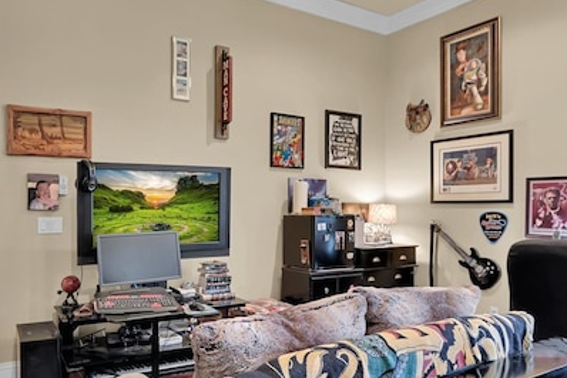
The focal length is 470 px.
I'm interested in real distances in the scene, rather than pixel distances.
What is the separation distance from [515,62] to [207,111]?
105 inches

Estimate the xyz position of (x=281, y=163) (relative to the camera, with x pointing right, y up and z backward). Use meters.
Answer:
(-0.04, 0.23, -4.44)

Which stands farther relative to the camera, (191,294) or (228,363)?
(191,294)

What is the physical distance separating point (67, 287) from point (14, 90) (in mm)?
1394

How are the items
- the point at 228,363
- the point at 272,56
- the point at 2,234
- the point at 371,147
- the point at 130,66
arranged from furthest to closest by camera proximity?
the point at 371,147, the point at 272,56, the point at 130,66, the point at 2,234, the point at 228,363

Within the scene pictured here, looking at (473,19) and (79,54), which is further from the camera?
(473,19)

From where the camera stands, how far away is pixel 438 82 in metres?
4.96

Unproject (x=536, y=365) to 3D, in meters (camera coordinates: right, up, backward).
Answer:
(0.87, -0.62, -1.78)

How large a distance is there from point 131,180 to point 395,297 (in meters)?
2.36

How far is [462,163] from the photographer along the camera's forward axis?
4732mm

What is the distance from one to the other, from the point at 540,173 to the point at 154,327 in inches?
132

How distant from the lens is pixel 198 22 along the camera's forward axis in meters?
3.96

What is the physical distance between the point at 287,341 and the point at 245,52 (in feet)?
10.7

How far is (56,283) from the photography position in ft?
10.4

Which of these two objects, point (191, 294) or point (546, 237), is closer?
point (191, 294)

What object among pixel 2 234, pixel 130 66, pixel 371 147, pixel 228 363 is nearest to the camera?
pixel 228 363

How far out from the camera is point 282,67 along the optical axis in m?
4.52

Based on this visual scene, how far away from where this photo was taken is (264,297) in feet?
14.1

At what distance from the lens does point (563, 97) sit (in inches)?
162

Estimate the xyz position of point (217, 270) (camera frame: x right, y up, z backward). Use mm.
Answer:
(-517, -626, -3580)

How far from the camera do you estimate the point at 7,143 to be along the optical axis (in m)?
2.99

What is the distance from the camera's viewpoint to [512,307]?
10.3 ft

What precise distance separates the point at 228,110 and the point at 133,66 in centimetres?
85
